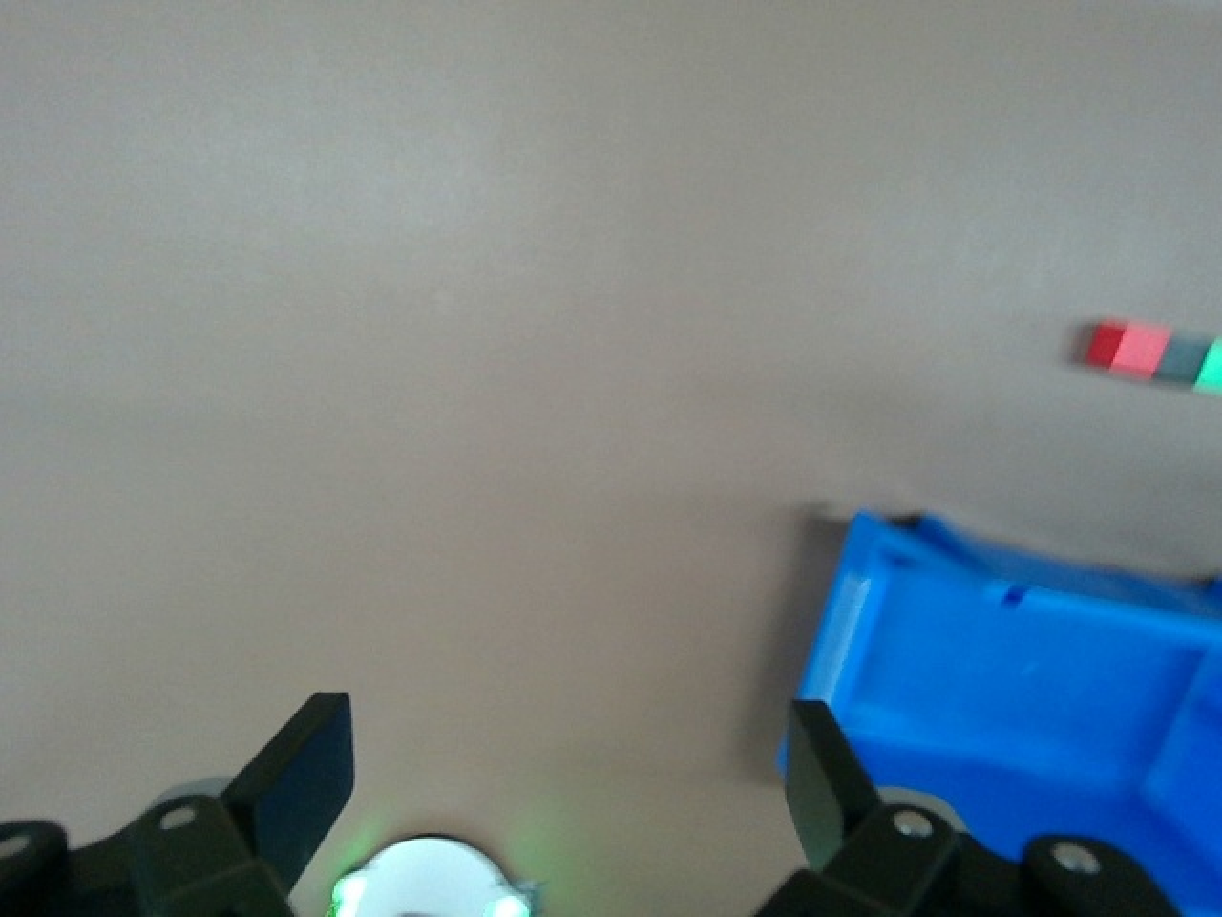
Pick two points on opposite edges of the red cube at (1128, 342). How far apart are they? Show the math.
Physical size ≈ 4.1 cm
Edges: (1122, 375), (1133, 323)
Size in the image = √((1133 - 1122)² + (375 - 323)²) = 53 px
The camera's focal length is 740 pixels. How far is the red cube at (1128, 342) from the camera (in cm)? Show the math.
Depth = focal length · physical size / size in the image = 740 · 4.1 / 53 = 57.2 cm
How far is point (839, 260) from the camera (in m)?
0.588
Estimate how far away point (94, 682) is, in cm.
69.7
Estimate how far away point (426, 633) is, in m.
0.674
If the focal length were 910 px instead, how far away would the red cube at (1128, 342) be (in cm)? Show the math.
Depth = focal length · physical size / size in the image = 910 · 4.1 / 53 = 70.4 cm
